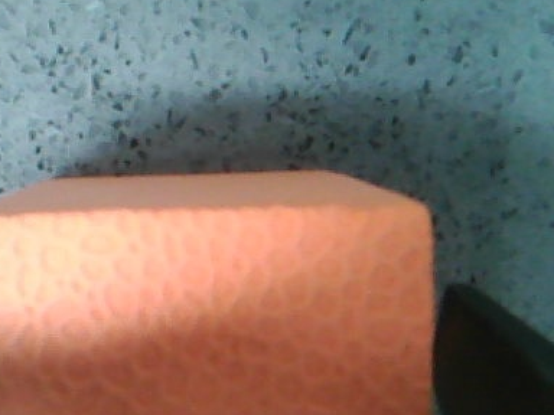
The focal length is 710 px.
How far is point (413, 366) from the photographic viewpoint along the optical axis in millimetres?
94

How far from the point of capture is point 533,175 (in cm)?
15.8

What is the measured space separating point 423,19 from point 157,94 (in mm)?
58

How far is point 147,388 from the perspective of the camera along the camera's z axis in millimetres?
89

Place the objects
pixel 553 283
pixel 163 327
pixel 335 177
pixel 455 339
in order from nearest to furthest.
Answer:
1. pixel 163 327
2. pixel 455 339
3. pixel 335 177
4. pixel 553 283

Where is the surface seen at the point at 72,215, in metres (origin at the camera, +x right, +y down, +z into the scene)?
(-0.025, 0.001, 0.086)

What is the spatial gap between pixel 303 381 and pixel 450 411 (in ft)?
0.12

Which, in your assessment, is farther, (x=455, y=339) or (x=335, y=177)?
(x=335, y=177)

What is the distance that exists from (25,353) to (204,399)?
0.075ft

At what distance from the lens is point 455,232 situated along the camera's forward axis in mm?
157

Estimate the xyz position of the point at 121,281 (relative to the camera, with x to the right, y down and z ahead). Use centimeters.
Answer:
(-1.9, 0.9, 8.8)

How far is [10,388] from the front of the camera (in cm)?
8.7

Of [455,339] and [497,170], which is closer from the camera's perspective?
[455,339]

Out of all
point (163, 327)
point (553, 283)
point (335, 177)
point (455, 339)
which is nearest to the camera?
point (163, 327)

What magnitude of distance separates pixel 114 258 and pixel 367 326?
33mm

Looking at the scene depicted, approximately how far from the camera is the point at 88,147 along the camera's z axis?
145 millimetres

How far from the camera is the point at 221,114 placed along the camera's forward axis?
148 mm

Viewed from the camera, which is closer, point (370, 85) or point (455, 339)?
point (455, 339)

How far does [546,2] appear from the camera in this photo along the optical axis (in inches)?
6.08

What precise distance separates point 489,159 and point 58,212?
0.10 meters

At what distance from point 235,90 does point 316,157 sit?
0.073ft

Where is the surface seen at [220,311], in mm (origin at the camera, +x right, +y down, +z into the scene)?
(-7, 13, 90)

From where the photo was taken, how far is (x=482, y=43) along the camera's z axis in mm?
153
